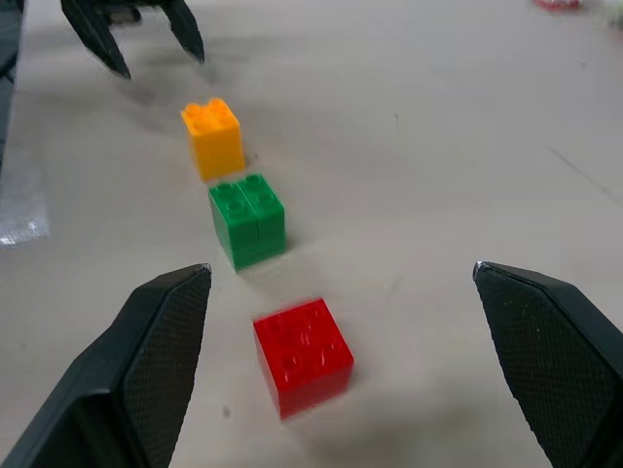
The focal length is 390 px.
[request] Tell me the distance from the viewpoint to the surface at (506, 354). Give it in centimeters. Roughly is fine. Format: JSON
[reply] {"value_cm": 9}
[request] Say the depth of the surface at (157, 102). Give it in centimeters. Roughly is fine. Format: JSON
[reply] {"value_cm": 31}
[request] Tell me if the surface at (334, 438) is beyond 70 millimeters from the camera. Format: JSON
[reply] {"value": true}
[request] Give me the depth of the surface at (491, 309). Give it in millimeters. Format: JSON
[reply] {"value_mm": 94}
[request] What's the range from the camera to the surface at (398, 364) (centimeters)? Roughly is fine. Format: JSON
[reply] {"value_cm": 17}
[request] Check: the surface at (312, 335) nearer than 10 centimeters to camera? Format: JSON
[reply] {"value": false}
